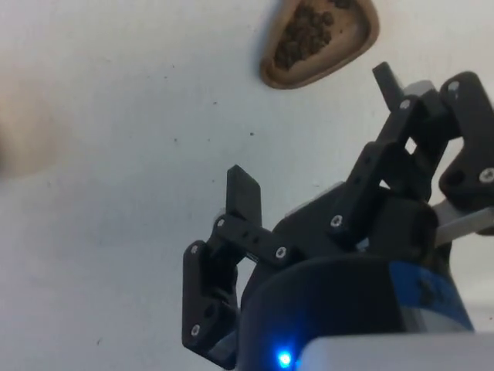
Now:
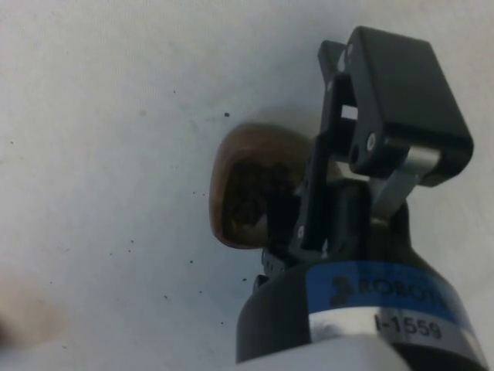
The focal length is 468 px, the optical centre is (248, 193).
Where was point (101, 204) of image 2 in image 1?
[164, 18]
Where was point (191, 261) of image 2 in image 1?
[214, 104]
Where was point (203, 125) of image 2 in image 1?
out of view
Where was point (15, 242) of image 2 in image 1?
[63, 40]
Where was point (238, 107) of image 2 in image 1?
out of view
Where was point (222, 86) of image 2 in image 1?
out of view
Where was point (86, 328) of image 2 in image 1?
[84, 163]
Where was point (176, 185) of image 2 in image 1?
[236, 15]
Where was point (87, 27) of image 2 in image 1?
out of view
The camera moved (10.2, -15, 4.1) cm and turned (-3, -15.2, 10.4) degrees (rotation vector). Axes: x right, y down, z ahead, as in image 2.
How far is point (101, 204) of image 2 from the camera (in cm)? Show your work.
Match in image 1: (164, 18)
Lens distortion: small
Without the rotation = (164, 18) rotated by (3, 15.2, -10.4) degrees = (256, 0)
Shift in y = 0 − 204 = -204 px
Pixels from centre = 0 − 193 = -193 px
Depth = (focal length × move down − pixels from centre × move ahead) ÷ shift = (468 × (-15) − (-193) × 4.1) ÷ (-204) = (-7020 − (-791.3)) ÷ (-204) = -6228.7 ÷ (-204) = 30.5 cm
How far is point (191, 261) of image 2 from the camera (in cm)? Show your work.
Match in image 1: (214, 104)
Lens distortion: small
Without the rotation = (214, 104) rotated by (3, 15.2, -10.4) degrees = (321, 74)
Shift in y = 74 − 261 = -187 px
Pixels from centre = 74 − 193 = -119 px
Depth = (focal length × move down − pixels from centre × move ahead) ÷ shift = (468 × (-15) − (-119) × 4.1) ÷ (-187) = (-7020 − (-487.9)) ÷ (-187) = -6532.1 ÷ (-187) = 34.9 cm
